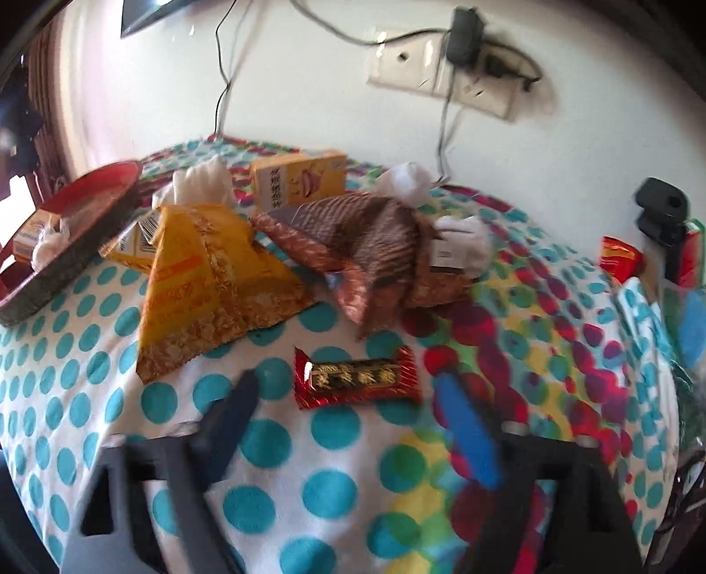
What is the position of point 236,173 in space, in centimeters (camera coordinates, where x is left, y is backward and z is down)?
(14.9, -30.8, -14.8)

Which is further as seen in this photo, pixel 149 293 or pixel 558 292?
pixel 558 292

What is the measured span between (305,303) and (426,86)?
0.905ft

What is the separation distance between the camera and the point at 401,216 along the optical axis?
0.131 meters

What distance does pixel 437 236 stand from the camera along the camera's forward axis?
0.477ft

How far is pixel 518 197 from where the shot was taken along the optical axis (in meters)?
0.283

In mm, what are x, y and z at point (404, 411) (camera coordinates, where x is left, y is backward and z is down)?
(-26, -126, 62)

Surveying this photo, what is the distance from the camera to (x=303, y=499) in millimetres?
91

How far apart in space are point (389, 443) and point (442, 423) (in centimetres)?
3.0

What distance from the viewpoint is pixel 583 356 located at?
0.511 feet

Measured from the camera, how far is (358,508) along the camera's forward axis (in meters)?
0.089

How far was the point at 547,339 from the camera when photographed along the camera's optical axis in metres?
0.166

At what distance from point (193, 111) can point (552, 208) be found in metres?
0.633

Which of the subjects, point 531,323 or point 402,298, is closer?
point 402,298

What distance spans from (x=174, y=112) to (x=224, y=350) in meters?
0.591

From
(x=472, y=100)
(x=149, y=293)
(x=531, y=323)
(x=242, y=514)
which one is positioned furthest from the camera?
(x=472, y=100)

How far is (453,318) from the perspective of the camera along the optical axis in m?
0.171
